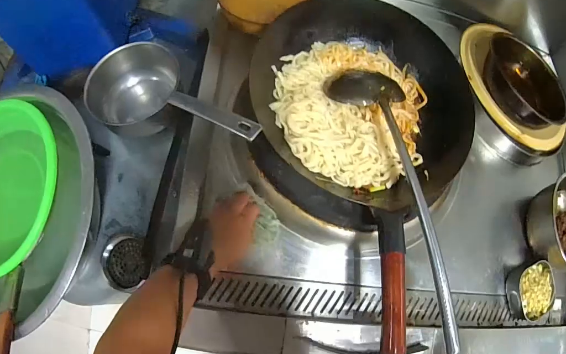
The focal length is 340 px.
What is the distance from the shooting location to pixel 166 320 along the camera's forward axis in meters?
0.295

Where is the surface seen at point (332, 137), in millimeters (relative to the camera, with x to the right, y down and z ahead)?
(75, -60, 508)

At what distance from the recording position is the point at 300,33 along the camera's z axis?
1.853ft

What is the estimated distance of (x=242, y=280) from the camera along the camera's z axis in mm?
526

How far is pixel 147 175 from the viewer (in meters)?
0.544

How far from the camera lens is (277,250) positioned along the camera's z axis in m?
0.533

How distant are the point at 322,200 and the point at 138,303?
297 mm

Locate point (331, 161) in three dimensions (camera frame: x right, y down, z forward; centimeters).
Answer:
(7.2, -2.4, 49.9)

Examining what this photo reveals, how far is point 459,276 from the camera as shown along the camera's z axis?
0.530 m

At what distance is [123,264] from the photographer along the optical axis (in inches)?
19.01

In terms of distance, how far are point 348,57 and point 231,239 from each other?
36.3 cm

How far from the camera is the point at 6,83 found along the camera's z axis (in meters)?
0.580

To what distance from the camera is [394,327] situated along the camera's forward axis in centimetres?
38.0

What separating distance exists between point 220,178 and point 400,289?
339 mm

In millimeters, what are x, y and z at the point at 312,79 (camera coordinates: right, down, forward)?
(50, -159, 536)
